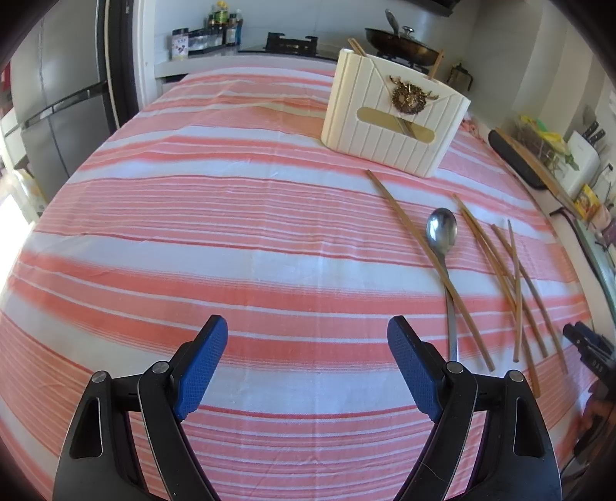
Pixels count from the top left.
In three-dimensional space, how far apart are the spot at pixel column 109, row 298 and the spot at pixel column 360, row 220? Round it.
21 cm
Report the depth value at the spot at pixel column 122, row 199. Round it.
17 cm
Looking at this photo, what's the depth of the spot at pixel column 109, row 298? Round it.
12 cm
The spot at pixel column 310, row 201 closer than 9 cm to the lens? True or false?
false
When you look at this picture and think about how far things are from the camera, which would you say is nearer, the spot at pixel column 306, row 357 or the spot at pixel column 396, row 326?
the spot at pixel column 396, row 326
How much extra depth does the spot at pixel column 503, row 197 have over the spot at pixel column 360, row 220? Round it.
10 cm
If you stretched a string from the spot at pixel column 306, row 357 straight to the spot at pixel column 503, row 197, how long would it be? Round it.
42 cm
